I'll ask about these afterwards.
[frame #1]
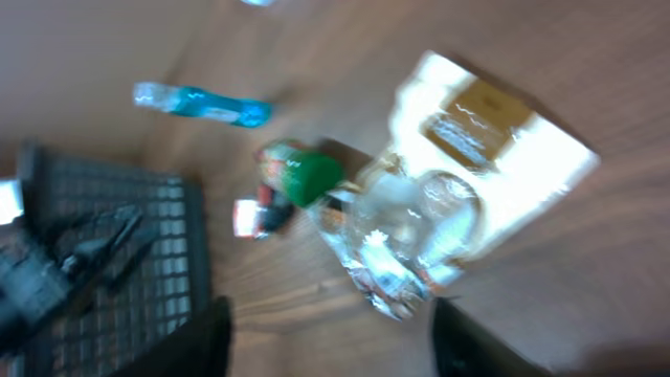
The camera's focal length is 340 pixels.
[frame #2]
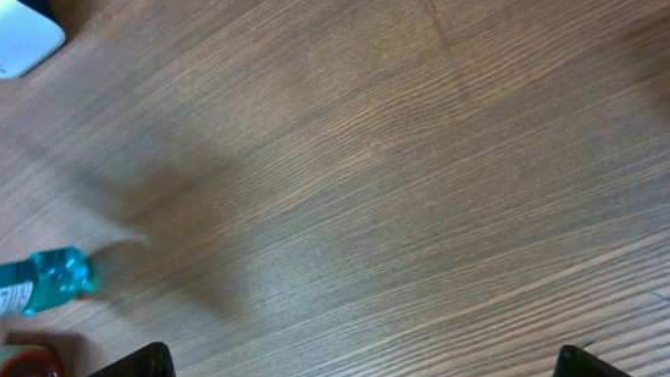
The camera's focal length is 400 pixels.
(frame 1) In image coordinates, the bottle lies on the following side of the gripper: left.
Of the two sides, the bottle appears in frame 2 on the left.
